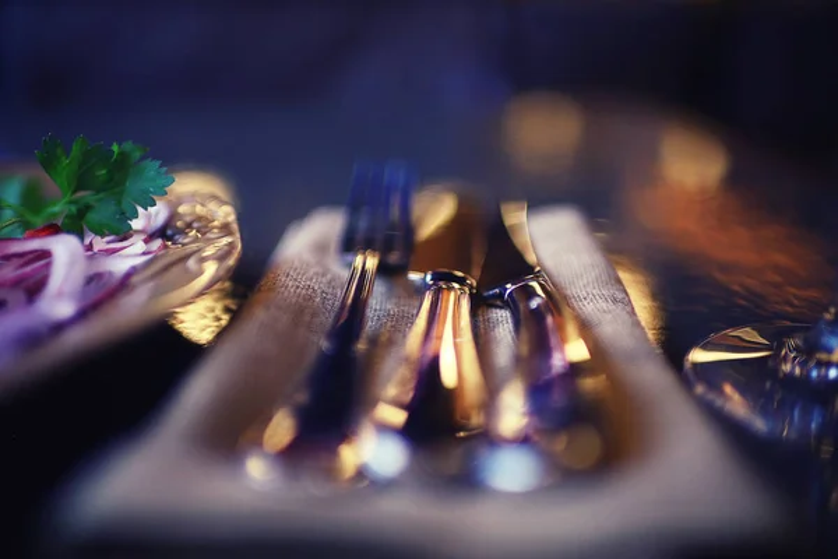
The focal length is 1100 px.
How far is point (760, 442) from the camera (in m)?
0.282
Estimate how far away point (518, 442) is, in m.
0.274
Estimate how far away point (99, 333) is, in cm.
32.7
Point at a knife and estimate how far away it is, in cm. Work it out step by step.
Position in the image: (537, 350)
Endpoints: (503, 204), (564, 464)
Size in pixels = √((564 - 503)² + (464 - 204)²) = 267 px
Physical size ≈ 7.4 cm
Depth = focal length · physical size / size in pixels = 1100 · 7.4 / 267 = 30.5 cm
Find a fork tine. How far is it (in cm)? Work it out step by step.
Position in the image: (398, 217)
Endpoints: (395, 270), (401, 162)
Size in pixels = √((401 - 395)² + (270 - 162)²) = 108 px
Physical size ≈ 4.1 cm
Depth = focal length · physical size / size in pixels = 1100 · 4.1 / 108 = 41.8 cm
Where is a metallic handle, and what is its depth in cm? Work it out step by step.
Position in the image: (338, 362)
Endpoints: (317, 440), (369, 250)
Size in pixels = √((369 - 317)² + (440 - 250)²) = 197 px
Physical size ≈ 5.3 cm
Depth = focal length · physical size / size in pixels = 1100 · 5.3 / 197 = 29.6 cm
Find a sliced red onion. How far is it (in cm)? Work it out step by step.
Position in the image: (108, 277)
Endpoints: (80, 299), (151, 255)
Size in pixels = √((151 - 80)² + (299 - 255)²) = 84 px
Physical size ≈ 2.7 cm
Depth = focal length · physical size / size in pixels = 1100 · 2.7 / 84 = 35.4 cm
